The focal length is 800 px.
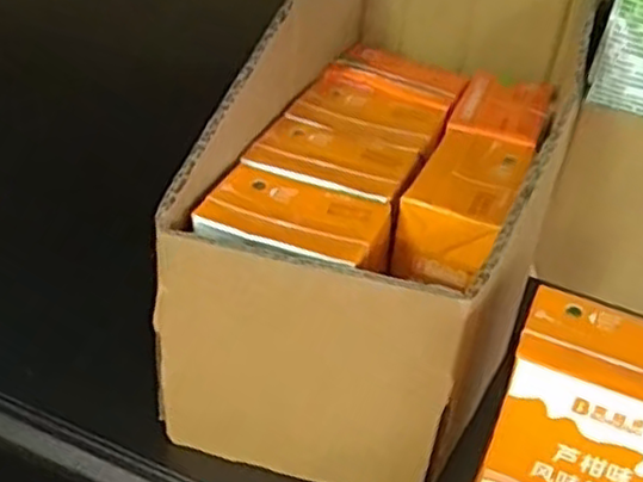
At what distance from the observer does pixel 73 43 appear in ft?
2.922

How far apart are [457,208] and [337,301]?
2.59 inches

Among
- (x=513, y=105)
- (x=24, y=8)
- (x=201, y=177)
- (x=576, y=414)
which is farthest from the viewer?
(x=24, y=8)

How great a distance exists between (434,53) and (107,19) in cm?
58.0

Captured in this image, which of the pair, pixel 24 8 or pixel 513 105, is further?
pixel 24 8

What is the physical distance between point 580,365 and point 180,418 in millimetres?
163

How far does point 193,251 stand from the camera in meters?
0.278

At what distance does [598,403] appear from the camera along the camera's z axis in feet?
0.784

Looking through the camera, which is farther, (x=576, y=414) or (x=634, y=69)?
(x=634, y=69)

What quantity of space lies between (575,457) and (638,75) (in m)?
0.190

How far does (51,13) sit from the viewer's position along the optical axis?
0.864m

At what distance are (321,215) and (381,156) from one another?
0.048m

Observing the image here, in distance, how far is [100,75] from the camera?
3.033 ft

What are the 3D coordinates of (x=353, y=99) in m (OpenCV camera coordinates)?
(0.015, -0.065, 0.370)

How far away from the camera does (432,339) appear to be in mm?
270

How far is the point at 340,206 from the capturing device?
300mm

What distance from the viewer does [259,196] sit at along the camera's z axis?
303 millimetres

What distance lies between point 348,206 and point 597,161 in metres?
0.155

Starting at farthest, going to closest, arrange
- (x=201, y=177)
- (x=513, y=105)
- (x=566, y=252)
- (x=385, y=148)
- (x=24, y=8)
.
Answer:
(x=24, y=8) > (x=566, y=252) > (x=513, y=105) > (x=385, y=148) > (x=201, y=177)

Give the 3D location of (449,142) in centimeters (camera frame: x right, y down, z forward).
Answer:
(5.5, -4.2, 34.3)

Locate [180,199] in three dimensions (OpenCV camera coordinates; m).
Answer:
(-0.050, -0.015, 0.286)

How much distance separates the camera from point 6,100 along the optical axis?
34.21 inches

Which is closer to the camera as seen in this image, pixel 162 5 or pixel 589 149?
pixel 589 149
